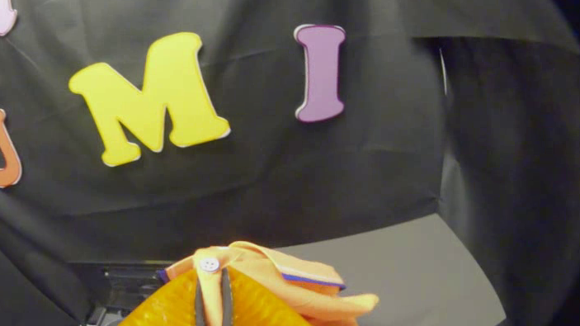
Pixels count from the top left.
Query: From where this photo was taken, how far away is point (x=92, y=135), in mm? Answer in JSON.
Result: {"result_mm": 550}
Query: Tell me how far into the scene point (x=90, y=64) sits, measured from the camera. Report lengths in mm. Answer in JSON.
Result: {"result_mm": 471}
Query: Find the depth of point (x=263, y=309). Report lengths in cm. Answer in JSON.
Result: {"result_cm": 10.0}
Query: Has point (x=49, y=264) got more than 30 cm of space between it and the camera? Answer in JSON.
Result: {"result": true}
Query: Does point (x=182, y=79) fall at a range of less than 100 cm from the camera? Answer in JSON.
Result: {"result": true}
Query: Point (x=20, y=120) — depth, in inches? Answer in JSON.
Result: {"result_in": 18.1}
